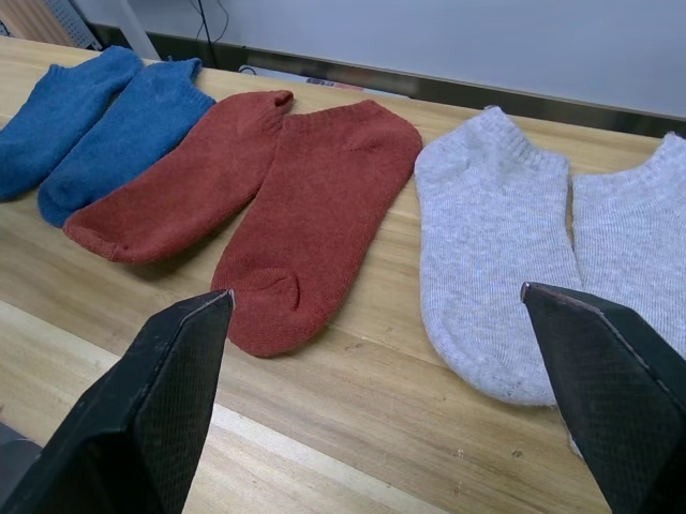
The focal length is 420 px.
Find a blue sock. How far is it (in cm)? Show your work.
Position in the image: (161, 106)
Edges: (54, 224), (200, 61)
Apparent size = sqrt((200 - 54)^2 + (224 - 61)^2) = 219 px
Actual size: about 19.2 cm
Distance = focal length * actual size / apparent size = 420 * 19.2 / 219 = 36.8 cm
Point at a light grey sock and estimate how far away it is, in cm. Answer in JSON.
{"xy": [491, 190], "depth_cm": 25.8}
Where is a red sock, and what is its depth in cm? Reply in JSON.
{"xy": [344, 161], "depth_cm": 30.1}
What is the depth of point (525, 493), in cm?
17.5
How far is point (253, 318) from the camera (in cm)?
23.4
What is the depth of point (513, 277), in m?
0.221
